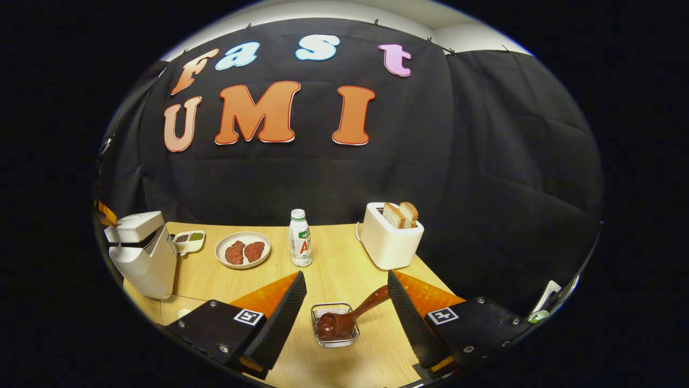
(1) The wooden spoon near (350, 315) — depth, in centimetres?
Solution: About 22.4 cm
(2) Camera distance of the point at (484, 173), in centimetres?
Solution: About 59.2 cm
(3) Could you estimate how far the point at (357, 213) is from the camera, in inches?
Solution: About 33.1 in
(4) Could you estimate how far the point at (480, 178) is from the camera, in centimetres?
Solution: About 61.5 cm
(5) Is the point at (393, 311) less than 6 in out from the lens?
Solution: Nope
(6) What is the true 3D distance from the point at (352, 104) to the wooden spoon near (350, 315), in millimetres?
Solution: About 781 mm
